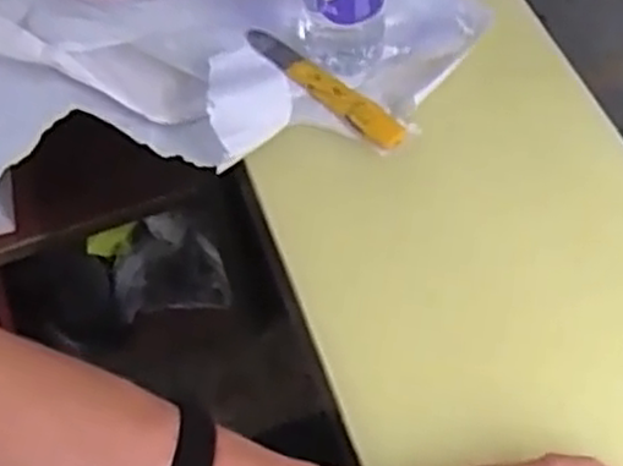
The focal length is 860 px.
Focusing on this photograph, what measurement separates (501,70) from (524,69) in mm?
17

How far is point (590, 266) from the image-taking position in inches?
22.43

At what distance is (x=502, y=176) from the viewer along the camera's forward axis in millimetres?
599

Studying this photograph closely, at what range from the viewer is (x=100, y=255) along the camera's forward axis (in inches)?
49.72

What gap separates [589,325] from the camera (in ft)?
1.83

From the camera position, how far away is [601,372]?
54.7cm

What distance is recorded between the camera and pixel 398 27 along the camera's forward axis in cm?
66.9

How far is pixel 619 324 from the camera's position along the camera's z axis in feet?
1.81

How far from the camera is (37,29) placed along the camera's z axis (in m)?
0.61

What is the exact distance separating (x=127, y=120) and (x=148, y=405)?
269 mm

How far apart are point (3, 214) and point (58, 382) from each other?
1.896ft

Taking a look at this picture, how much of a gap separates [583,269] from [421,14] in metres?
0.24

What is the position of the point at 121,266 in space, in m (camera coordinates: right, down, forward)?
(-0.269, 0.045, 1.261)

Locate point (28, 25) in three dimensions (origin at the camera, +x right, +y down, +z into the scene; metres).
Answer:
(-0.199, -0.148, 0.616)

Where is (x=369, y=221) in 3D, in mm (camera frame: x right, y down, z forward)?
(42, -8, 612)

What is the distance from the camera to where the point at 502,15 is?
2.173ft

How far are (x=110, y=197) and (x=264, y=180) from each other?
1.070 ft
